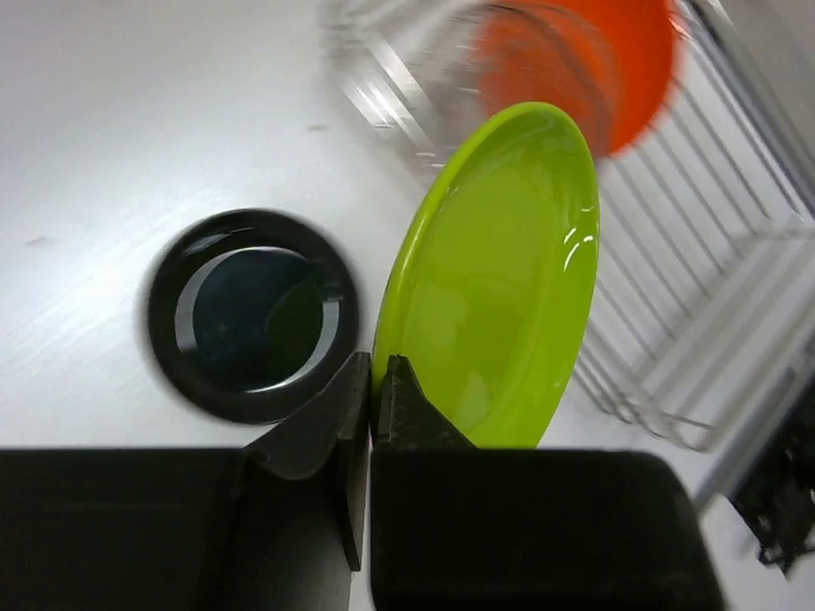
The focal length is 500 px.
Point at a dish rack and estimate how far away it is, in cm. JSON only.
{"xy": [703, 311], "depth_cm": 49.7}
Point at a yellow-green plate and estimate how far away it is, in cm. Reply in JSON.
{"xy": [488, 299], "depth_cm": 20.5}
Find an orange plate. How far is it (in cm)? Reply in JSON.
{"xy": [634, 28], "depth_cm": 32.8}
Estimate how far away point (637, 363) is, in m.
0.467
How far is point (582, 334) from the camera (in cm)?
23.1
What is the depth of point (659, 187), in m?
0.489
